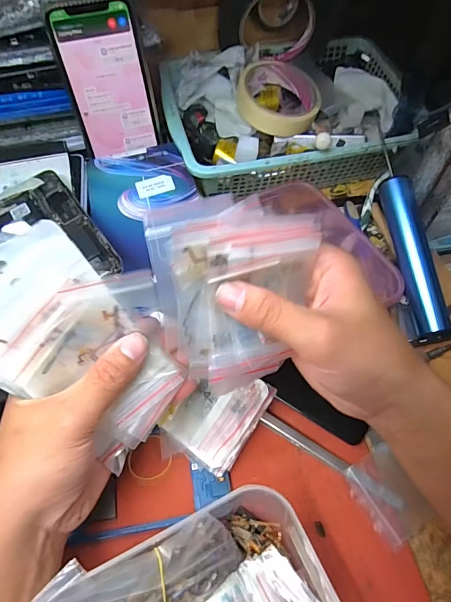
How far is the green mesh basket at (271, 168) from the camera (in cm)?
47.3
